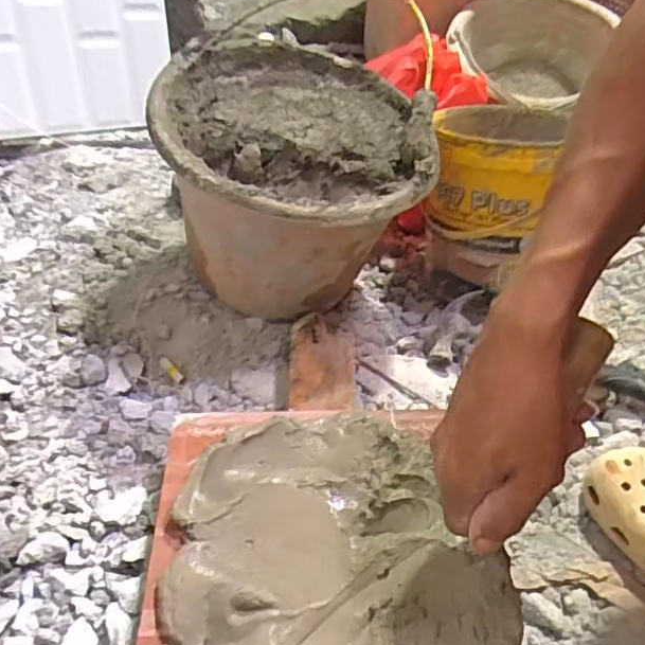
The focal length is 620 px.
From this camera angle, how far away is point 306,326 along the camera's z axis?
61.4 centimetres

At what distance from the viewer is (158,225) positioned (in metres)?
0.78

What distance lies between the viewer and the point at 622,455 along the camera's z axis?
1.771 feet

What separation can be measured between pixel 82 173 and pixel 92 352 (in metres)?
0.31

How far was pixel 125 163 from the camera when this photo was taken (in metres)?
0.85

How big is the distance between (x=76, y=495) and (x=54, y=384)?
0.13 m

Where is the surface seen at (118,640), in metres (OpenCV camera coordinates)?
(-0.148, 0.231, 0.449)

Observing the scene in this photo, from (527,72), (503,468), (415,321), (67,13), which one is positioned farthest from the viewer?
(527,72)

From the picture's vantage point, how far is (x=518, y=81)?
0.96m

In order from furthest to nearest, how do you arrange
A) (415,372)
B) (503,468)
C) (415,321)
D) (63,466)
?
(415,321) > (415,372) > (63,466) > (503,468)

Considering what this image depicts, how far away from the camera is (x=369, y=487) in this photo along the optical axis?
45.7 cm

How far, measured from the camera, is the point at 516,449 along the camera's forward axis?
0.33m

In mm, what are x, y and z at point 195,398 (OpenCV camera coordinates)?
(-124, 75, 612)

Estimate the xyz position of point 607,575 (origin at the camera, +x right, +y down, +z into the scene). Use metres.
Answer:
(0.245, 0.218, 0.514)

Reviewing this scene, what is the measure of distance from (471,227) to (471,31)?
404 mm

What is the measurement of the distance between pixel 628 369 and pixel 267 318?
15.63 inches

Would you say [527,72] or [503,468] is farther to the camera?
[527,72]

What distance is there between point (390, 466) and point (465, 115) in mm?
482

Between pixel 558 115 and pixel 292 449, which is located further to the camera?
pixel 558 115

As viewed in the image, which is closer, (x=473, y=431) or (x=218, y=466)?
(x=473, y=431)

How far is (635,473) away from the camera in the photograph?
0.53 m

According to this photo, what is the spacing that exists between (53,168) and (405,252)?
490 millimetres

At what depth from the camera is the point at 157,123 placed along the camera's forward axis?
536mm
